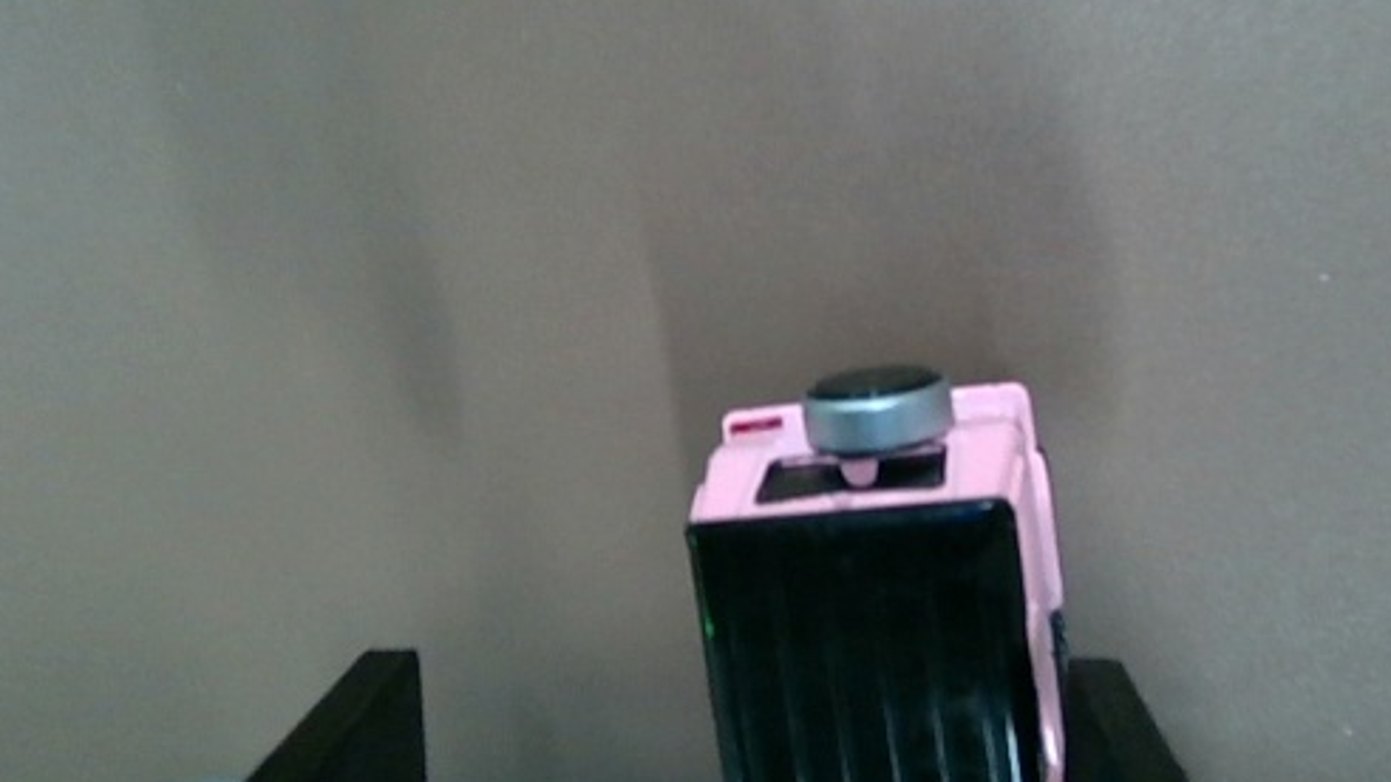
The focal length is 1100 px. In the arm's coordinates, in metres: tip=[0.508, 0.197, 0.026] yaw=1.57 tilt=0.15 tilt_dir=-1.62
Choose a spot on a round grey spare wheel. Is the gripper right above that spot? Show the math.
Round grey spare wheel: at (876, 412)
Going straight down, the gripper lands at: (753, 681)
Offset right in the picture ≈ 0.020 m
Offset up in the picture ≈ 0.044 m
Picture right, in the arm's axes = (cos(yaw), sin(yaw)) = (cos(1.57), sin(1.57)) = (0.001, 1.000)
Picture up, in the arm's axes = (-sin(yaw), cos(yaw)) = (-1.000, 0.001)
Move = offset right × picture right + offset up × picture up = 0.020 × (0.001, 1.000) + 0.044 × (-1.000, 0.001) = (-0.044, 0.020) m
New position = tip + move = (0.508, 0.197) + (-0.044, 0.020) = (0.464, 0.217) m
Length of the move = √((-0.044)² + 0.020²) = 0.048 m
Lined up (within 0.02 m)? 0.048 ≥ 0.02, so no
